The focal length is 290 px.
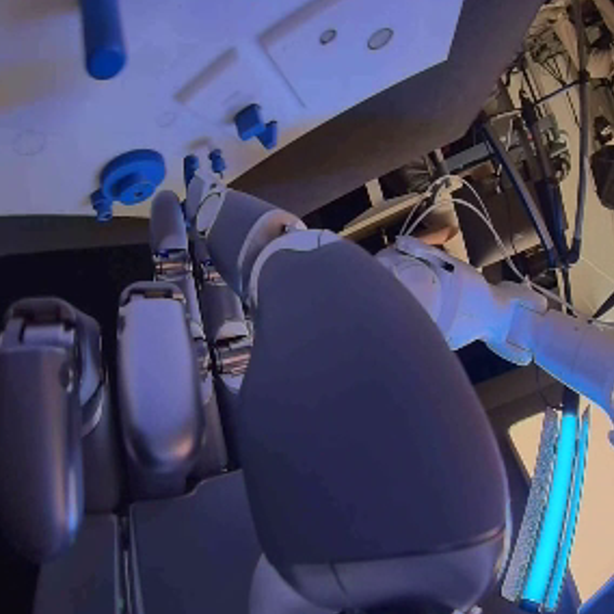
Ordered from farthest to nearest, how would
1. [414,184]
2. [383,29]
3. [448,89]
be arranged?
1. [414,184]
2. [448,89]
3. [383,29]

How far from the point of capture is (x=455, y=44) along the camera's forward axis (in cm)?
23.7

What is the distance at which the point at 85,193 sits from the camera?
213 millimetres

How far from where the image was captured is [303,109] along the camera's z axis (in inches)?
10.22

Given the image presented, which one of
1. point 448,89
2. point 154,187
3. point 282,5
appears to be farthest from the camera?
point 448,89

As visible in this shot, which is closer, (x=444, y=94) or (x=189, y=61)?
(x=189, y=61)

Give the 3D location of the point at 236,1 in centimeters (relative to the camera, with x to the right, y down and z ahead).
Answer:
(-3.6, -13.6, 12.3)

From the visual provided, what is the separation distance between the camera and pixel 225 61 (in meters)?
0.164

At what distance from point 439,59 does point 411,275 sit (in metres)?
0.203

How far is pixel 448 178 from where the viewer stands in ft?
3.862

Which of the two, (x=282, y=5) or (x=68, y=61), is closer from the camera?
(x=68, y=61)

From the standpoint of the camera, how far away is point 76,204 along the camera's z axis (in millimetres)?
218

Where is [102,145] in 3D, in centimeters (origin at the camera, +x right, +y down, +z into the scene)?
(-15.5, -9.9, 17.4)

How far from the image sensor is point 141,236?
15.64 inches

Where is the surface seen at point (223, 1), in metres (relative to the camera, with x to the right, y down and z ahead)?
(-0.042, -0.134, 0.120)

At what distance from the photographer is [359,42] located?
188mm

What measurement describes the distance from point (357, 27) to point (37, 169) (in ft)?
0.828

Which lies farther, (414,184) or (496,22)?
(414,184)

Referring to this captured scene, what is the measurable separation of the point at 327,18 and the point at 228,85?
0.267ft

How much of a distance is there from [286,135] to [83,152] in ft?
0.678

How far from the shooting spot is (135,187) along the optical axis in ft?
0.713

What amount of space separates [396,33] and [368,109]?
0.133 meters
